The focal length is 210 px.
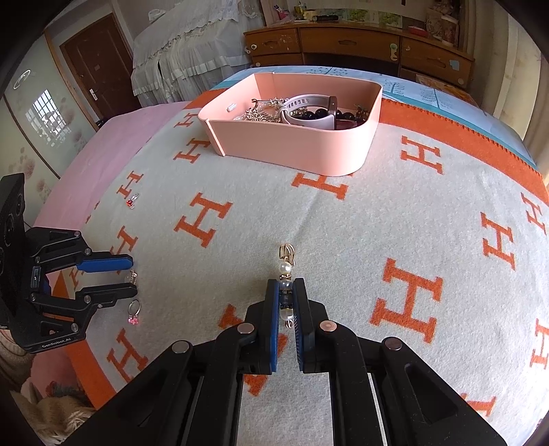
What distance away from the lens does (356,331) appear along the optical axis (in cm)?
11.1

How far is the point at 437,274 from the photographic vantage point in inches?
4.54

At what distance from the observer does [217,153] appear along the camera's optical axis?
0.216 meters

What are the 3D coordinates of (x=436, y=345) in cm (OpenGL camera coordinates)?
(9.7, -6.9, -9.3)

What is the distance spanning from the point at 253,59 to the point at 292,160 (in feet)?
4.152

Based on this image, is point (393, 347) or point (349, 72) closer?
point (393, 347)

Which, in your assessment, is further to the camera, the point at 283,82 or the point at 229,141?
the point at 283,82

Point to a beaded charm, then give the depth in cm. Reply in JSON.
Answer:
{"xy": [285, 266], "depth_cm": 13.4}

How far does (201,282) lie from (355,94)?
10.01 inches

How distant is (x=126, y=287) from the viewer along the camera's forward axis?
0.456 feet

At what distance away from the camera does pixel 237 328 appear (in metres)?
0.079

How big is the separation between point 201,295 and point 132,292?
74 mm

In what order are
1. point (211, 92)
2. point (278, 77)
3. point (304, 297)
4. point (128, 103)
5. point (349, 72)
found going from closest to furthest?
point (304, 297), point (278, 77), point (349, 72), point (211, 92), point (128, 103)

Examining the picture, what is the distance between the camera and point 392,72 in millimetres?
677

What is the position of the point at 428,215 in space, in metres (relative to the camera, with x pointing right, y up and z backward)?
(0.113, 0.016, -0.137)

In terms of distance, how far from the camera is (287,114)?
17.2cm

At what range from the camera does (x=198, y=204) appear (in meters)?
0.185

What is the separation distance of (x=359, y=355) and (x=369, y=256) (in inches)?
3.20
